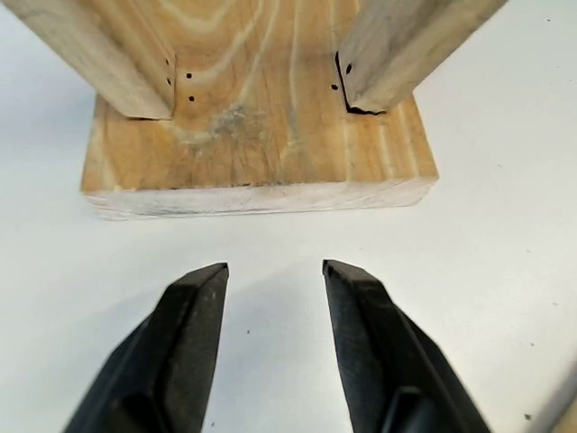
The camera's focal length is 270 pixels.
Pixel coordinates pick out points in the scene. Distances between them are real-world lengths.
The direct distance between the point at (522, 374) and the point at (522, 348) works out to 0.5 in.
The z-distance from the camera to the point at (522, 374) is 5.0 in.
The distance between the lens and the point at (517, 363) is 5.1 in.
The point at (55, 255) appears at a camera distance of 5.0 in.
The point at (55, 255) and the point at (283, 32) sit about 6.3 in from each other.
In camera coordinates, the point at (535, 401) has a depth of 4.8 in.
